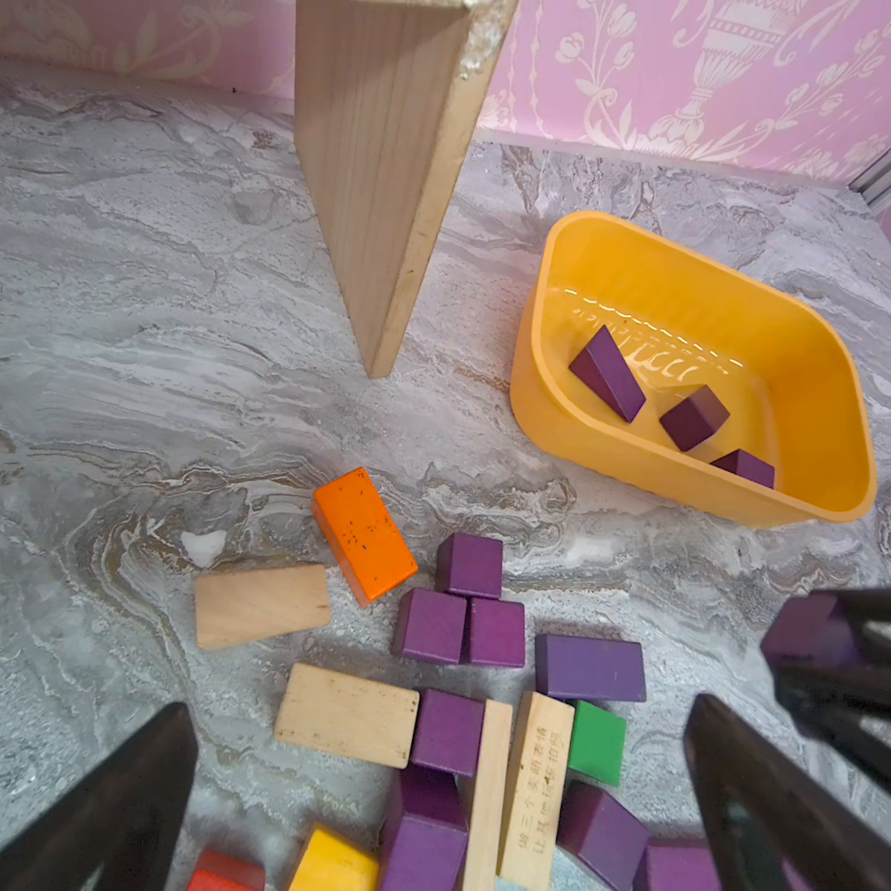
Question: Depth of the yellow bin from the viewer (millimetres)?
Answer: 396

Question: Looking at the picture, what's the actual width of the orange block at (x=376, y=561) (millimetres)?
Answer: 33

Question: Estimate the distance that separates the yellow bin at (x=698, y=323) and the purple brick at (x=599, y=363). In millimetres, please.
Answer: 110

Question: Now determine: the purple bar at (x=426, y=827) or the orange block at (x=376, y=561), which is farther from the camera?
Answer: orange block

